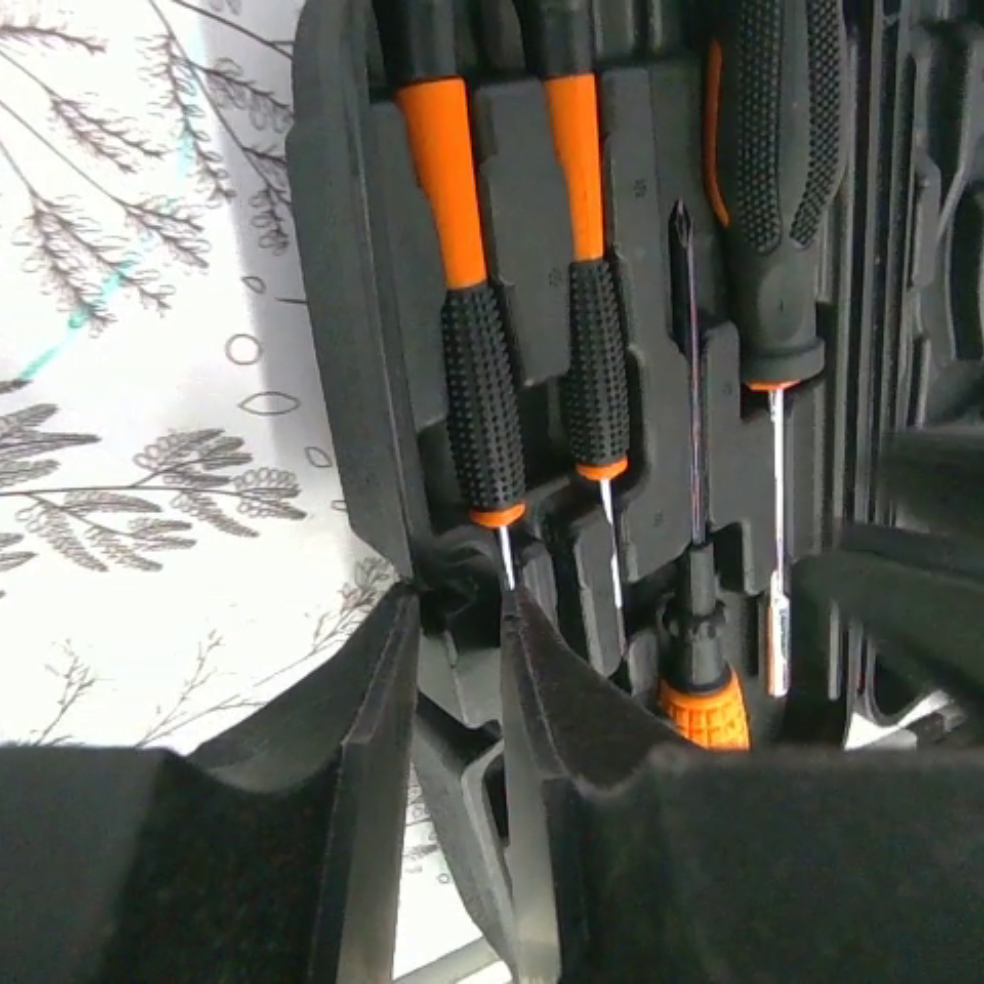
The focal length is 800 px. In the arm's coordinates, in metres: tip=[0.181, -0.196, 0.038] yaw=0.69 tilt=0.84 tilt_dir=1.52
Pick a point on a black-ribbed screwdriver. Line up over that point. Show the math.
Black-ribbed screwdriver: at (437, 76)
Spot straight below the gripper: (455, 602)
Offset right in the picture ≈ -0.003 m
Offset up in the picture ≈ 0.089 m
Picture right, in the arm's axes = (cos(yaw), sin(yaw)) = (cos(0.69), sin(0.69)) = (0.771, 0.637)
Picture up, in the arm's axes = (-sin(yaw), cos(yaw)) = (-0.637, 0.771)
Move = offset right × picture right + offset up × picture up = -0.003 × (0.771, 0.637) + 0.089 × (-0.637, 0.771) = (-0.059, 0.067) m
Goal = tip + move = (0.181, -0.196) + (-0.059, 0.067) = (0.122, -0.129) m
Length of the move = √((-0.059)² + 0.067²) = 0.089 m
Lined up already (within 0.02 m)? 0.089 ≥ 0.02, so no
